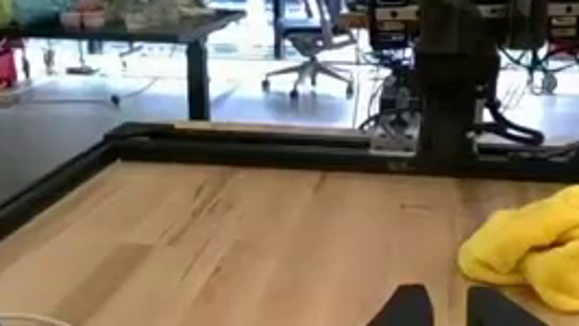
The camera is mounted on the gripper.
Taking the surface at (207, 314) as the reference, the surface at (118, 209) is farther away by 20 cm.
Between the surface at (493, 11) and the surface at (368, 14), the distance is 10 cm.
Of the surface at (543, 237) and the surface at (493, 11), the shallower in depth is the surface at (543, 237).
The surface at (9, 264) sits 57 cm from the camera.
